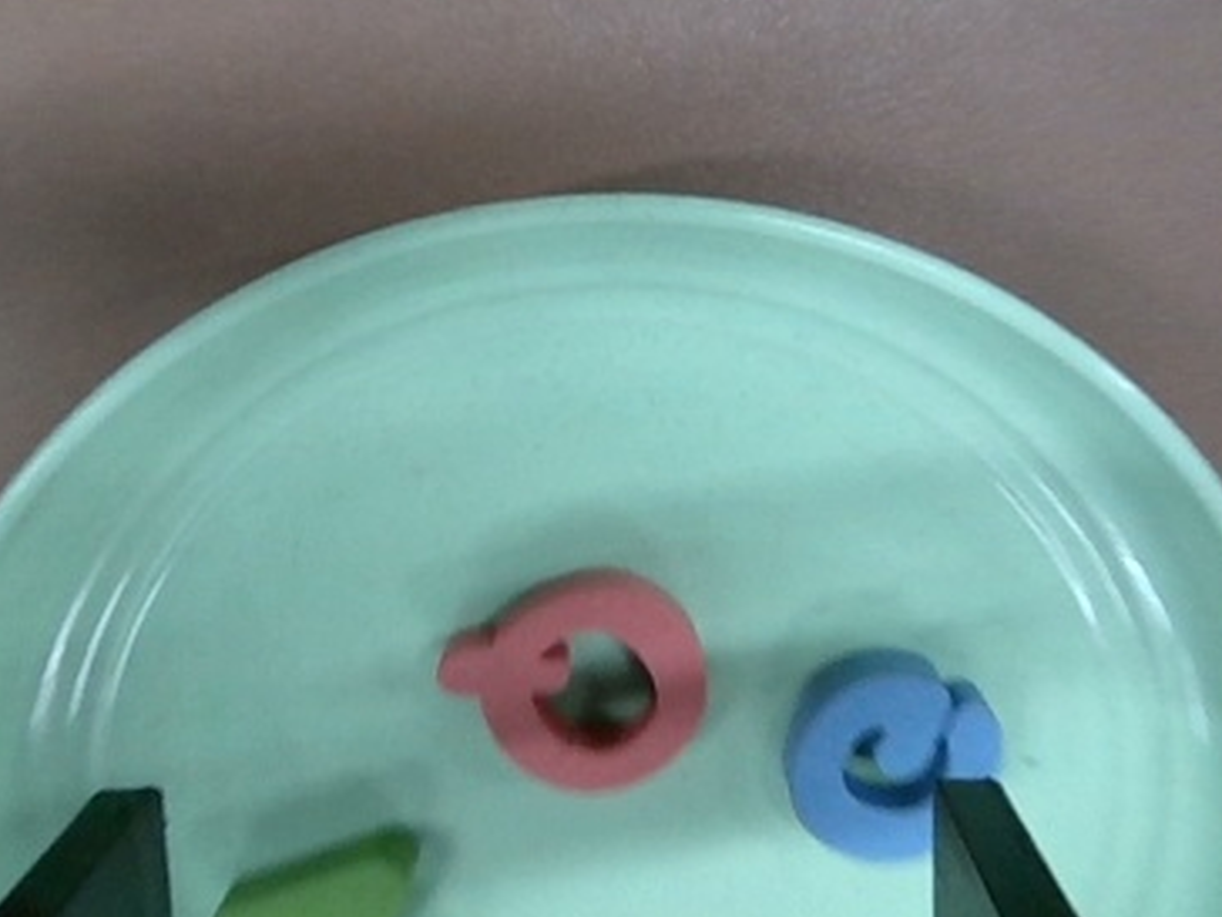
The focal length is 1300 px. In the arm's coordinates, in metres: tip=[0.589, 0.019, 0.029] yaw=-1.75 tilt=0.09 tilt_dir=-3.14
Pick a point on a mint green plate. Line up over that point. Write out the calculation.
Mint green plate: at (773, 411)
Where the gripper would land: (556, 706)
Error right in the picture ≈ 0.032 m
Error up in the picture ≈ 0.043 m
Picture right, in the arm's axes = (cos(yaw), sin(yaw)) = (cos(-1.75), sin(-1.75)) = (-0.178, -0.984)
Picture up, in the arm's axes = (-sin(yaw), cos(yaw)) = (0.984, -0.178)
Move = error right × picture right + error up × picture up = 0.032 × (-0.178, -0.984) + 0.043 × (0.984, -0.178) = (0.037, -0.039) m
Goal = tip + move = (0.589, 0.019) + (0.037, -0.039) = (0.626, -0.020) m
Length of the move = √(0.037² + (-0.039)²) = 0.054 m
Lined up before the move (within 0.02 m)? 0.054 ≥ 0.02, so no
